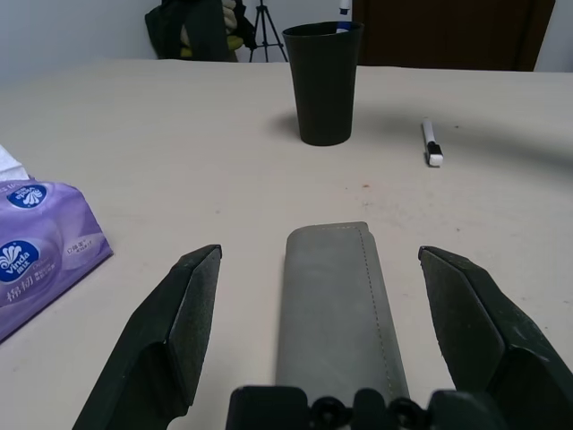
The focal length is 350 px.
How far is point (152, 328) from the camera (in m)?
0.078
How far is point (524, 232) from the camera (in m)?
0.253
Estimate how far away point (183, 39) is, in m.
1.446
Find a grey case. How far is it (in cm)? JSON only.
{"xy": [338, 349], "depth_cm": 16.3}
